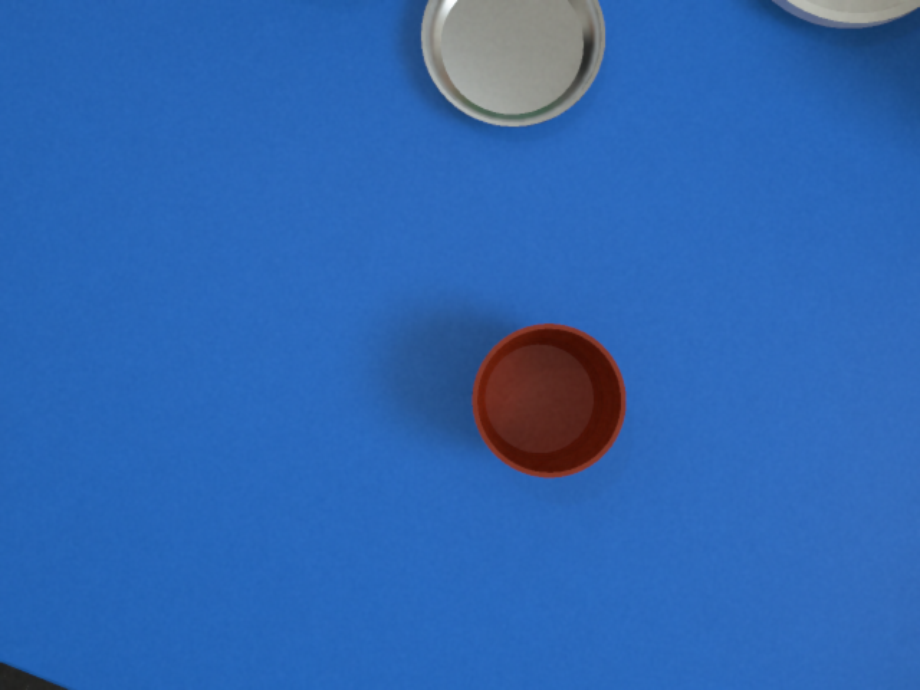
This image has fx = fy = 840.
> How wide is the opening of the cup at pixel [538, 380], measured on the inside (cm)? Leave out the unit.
5
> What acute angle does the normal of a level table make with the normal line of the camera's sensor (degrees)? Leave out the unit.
3
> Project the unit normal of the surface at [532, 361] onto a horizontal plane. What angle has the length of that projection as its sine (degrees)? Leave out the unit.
0
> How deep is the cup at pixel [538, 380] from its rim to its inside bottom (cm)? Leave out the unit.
4
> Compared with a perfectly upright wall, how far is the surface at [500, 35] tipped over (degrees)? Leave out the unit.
90
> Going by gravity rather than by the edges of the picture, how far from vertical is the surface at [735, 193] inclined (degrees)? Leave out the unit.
90
